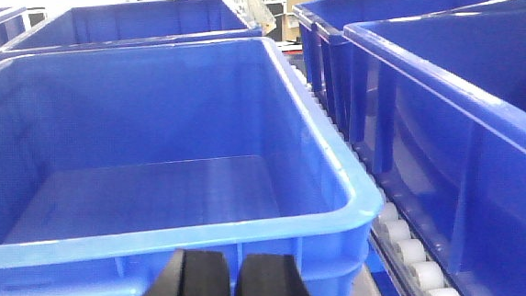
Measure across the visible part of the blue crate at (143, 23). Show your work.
Physical size ≈ 36.4 cm
Edge pixels: (21, 35), (244, 14)
Apparent size = sqrt((244 - 21)^2 + (35 - 14)^2) = 224 px
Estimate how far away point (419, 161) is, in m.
0.44
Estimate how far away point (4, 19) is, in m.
0.97
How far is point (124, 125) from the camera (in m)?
0.60
